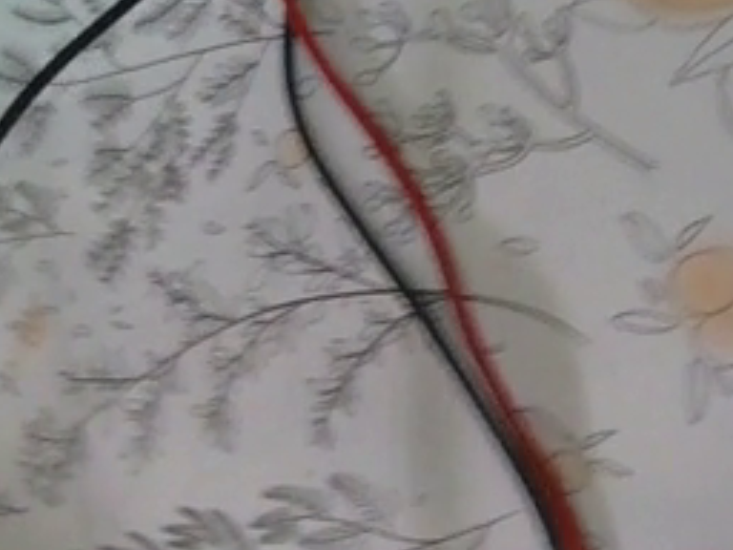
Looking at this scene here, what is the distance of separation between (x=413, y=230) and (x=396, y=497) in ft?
0.173

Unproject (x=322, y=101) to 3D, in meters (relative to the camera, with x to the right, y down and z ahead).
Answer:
(-0.010, -0.038, 0.240)

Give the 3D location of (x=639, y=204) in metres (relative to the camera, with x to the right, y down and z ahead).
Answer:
(0.047, -0.013, 0.200)

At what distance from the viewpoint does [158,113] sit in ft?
0.878

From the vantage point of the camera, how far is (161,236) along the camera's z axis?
0.266 m

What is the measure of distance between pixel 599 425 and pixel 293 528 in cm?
7.3

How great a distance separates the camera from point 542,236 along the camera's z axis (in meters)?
0.211

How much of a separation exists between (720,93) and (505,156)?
41mm

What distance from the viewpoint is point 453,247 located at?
0.725ft

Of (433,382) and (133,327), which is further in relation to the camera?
(133,327)

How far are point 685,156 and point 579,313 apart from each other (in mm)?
33

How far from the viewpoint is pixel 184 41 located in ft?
0.867

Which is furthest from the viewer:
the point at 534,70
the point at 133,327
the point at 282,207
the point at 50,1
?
the point at 50,1

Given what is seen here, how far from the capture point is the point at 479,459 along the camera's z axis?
0.216m

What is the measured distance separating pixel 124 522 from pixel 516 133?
5.29 inches

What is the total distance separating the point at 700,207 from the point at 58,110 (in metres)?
0.170

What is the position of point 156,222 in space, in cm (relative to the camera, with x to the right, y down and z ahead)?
(-5.1, -1.3, 26.7)

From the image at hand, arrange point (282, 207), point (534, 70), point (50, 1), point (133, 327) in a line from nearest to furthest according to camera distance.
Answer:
point (534, 70) < point (282, 207) < point (133, 327) < point (50, 1)

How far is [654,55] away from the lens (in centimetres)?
19.9

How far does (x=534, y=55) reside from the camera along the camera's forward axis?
21.2 cm

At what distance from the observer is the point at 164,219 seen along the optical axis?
0.872 ft
